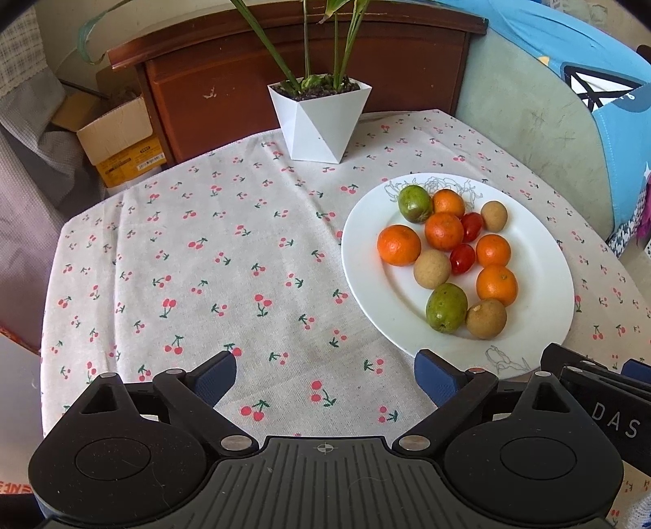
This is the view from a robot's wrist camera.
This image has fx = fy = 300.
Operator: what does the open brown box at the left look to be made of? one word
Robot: cardboard
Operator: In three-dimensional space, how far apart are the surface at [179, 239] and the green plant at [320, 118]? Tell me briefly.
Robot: ~173 millimeters
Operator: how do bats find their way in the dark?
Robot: Many bats use echolocation, making calls and listening for the echoes.
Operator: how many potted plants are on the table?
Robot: one
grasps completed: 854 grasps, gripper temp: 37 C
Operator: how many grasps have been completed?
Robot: 854 grasps
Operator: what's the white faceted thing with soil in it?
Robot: a plant pot
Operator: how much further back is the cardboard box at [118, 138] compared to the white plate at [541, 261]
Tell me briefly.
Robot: My estimate is 127 millimeters.
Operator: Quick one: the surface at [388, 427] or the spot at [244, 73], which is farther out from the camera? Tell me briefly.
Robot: The spot at [244, 73] is further away.
